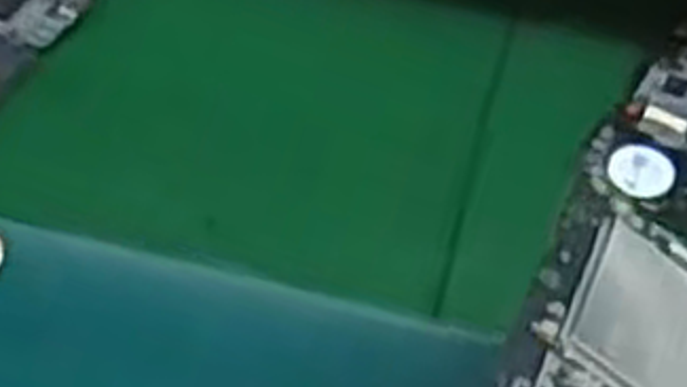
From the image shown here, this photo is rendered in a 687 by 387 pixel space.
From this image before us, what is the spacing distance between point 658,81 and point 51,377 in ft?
0.716

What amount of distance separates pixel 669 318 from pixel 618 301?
0.043 feet

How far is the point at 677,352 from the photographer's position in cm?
34.9

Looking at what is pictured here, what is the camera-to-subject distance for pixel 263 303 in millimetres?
434

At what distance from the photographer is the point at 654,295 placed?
355 millimetres

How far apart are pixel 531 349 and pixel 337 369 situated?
9.9 centimetres

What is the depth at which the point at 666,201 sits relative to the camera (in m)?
0.493

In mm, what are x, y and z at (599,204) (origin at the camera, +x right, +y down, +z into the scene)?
(57, 2, 362)

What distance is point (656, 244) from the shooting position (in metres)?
0.366

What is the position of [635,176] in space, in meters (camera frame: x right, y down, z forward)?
(0.089, -0.005, 0.497)

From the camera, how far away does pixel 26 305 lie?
447 mm

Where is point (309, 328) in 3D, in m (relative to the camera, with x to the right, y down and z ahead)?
(-0.009, 0.035, 0.428)

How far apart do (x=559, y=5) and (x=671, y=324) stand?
0.390 meters

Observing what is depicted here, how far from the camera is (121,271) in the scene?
1.470 ft

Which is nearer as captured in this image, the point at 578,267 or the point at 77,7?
the point at 578,267

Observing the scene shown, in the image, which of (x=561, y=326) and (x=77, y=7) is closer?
(x=561, y=326)

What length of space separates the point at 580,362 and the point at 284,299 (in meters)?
0.119

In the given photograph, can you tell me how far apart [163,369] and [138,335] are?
1.4cm

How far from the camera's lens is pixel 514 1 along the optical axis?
28.79 inches

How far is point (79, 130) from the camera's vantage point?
0.513 meters
